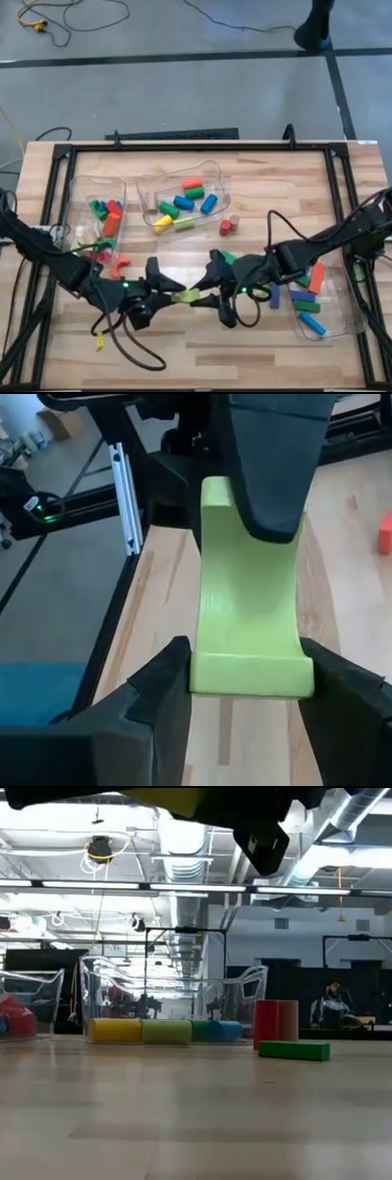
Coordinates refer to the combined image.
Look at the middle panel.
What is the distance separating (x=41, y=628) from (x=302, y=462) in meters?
1.939

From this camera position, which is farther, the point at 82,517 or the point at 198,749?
the point at 82,517

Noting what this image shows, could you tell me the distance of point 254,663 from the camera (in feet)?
0.277

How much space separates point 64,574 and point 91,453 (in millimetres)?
1513

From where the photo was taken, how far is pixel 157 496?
0.168 m

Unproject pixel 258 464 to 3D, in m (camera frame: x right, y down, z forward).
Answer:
(0.016, -0.031, 0.088)

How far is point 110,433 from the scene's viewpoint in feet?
1.544

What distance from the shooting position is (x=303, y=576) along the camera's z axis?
1.150ft

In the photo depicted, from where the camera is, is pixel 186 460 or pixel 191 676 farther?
pixel 186 460

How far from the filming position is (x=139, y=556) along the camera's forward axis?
47.4cm

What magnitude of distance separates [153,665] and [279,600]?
0.134 ft

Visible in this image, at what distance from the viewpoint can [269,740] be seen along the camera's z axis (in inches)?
10.16

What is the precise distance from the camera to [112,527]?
7.529ft

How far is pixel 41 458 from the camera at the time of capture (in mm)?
3513

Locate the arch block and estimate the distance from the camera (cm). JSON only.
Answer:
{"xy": [245, 629], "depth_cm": 9.6}

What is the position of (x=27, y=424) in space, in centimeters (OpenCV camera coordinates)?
(-168.9, -166.0, 361.7)

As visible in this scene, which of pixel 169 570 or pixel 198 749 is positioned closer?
pixel 198 749

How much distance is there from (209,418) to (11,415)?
4.130 m
